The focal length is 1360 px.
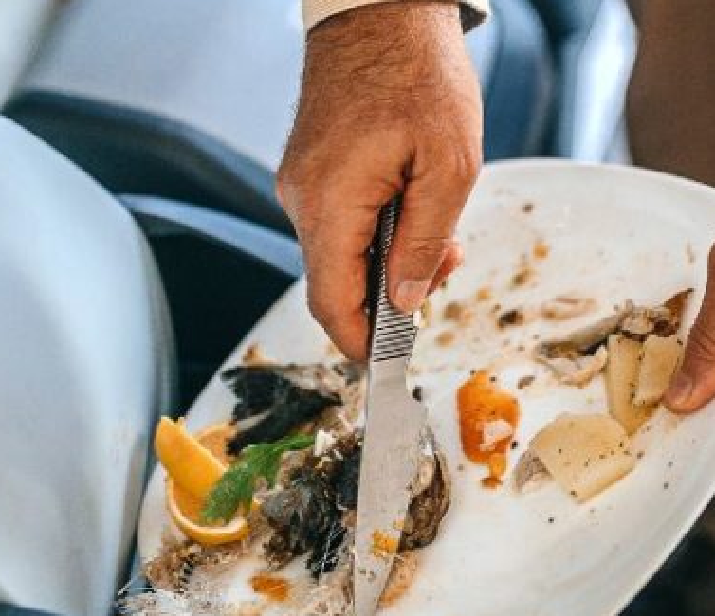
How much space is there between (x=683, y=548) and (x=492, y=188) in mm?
416

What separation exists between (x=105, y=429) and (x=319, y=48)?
244mm

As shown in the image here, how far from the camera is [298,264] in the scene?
2.96 feet

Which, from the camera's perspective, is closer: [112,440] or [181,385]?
[112,440]

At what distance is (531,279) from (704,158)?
0.28 metres

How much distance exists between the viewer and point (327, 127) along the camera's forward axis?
2.16 ft

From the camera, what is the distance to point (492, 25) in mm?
1089

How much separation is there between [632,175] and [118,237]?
0.32 m

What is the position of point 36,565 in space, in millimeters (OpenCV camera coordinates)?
(-155, 125, 665)

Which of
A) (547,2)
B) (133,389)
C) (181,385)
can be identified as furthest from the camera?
(547,2)

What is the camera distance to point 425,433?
0.72 meters

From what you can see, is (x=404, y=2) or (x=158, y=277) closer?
(x=404, y=2)

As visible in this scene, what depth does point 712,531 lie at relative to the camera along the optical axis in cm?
112

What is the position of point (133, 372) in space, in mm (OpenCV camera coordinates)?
(-133, 38, 816)

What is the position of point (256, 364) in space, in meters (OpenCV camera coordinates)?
(-0.06, 0.03, 0.83)

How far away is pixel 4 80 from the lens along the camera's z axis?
110 cm

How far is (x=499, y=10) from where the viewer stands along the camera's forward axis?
112 cm

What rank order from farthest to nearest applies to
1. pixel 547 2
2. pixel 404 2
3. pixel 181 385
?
pixel 547 2, pixel 181 385, pixel 404 2

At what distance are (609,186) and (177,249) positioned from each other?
299mm

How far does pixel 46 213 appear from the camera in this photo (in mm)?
783

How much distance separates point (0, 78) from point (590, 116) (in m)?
0.66

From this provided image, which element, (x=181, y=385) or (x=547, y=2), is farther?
(x=547, y=2)

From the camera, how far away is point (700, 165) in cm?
104
